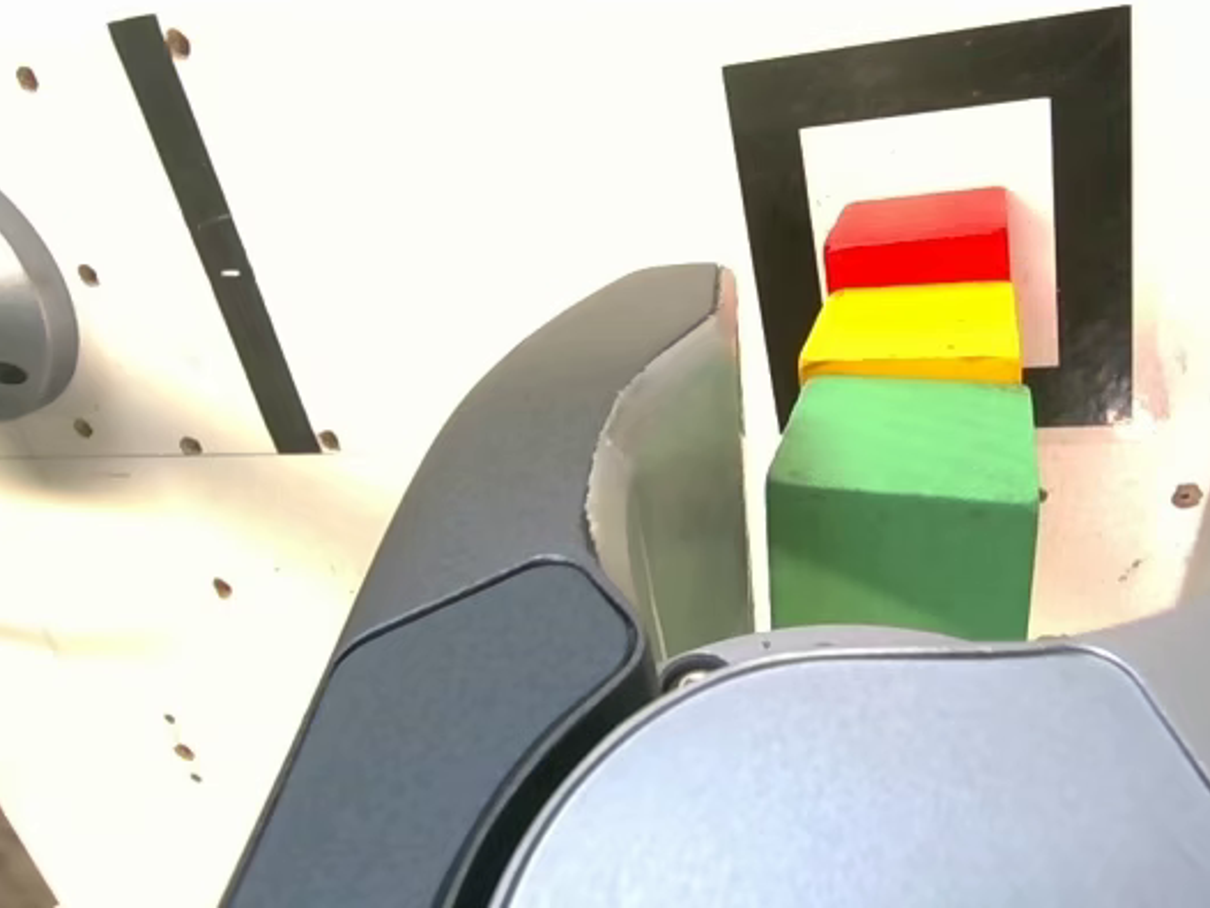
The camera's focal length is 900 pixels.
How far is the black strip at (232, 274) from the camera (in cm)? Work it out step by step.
Actual size ≈ 14.9 cm
Edges: (131, 19), (303, 453)
Size in the image = sqrt((303 - 131)^2 + (453 - 19)^2) = 467 px
Depth = focal length * actual size / size in the image = 900 * 14.9 / 467 = 28.7 cm
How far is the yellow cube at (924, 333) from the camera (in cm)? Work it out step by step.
Actual size ≈ 4.0 cm
Edges: (810, 333), (1020, 333)
Size in the image = 1020 - 810 = 210 px
Depth = focal length * actual size / size in the image = 900 * 4.0 / 210 = 17.1 cm
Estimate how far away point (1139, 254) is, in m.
0.221
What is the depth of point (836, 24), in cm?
21.8
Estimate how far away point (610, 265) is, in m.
0.260
